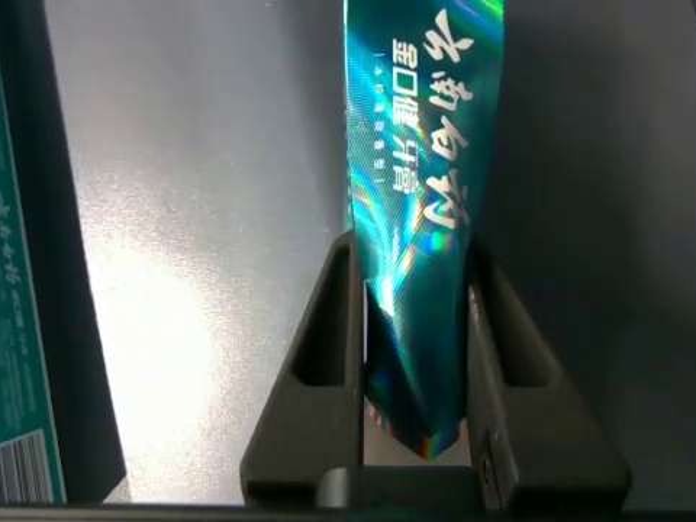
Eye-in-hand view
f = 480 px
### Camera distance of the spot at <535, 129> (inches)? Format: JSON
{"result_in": 8}

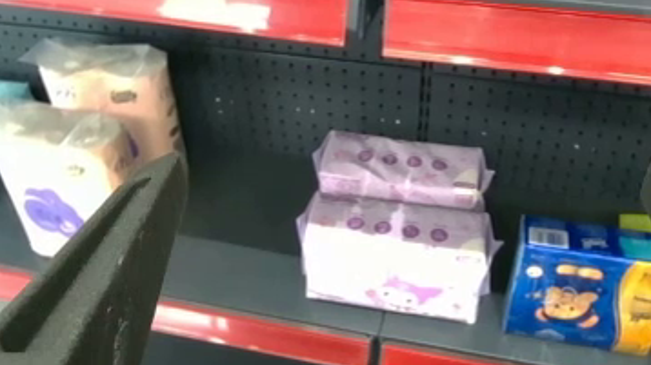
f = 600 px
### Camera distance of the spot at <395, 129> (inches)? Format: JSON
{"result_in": 32}

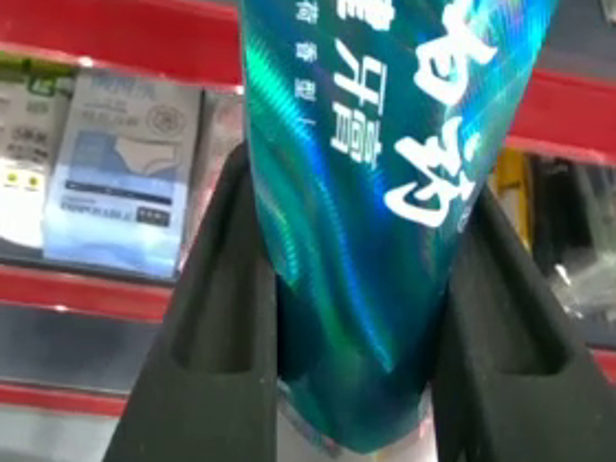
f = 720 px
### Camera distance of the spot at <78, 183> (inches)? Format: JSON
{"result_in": 26}

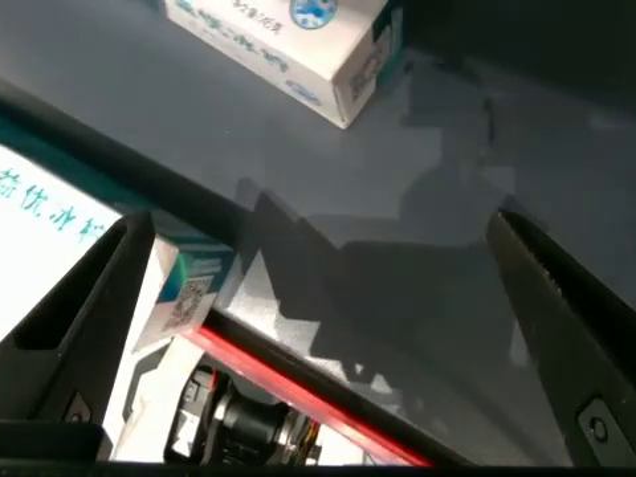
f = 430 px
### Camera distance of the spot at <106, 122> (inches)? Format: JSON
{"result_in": 8}

